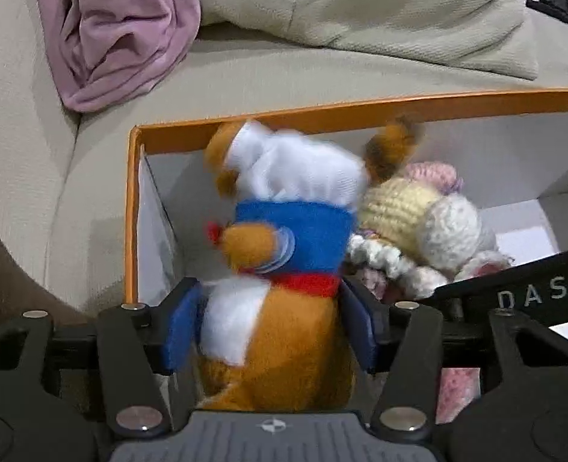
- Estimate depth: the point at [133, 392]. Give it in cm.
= 6.9
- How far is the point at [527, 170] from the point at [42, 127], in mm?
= 340
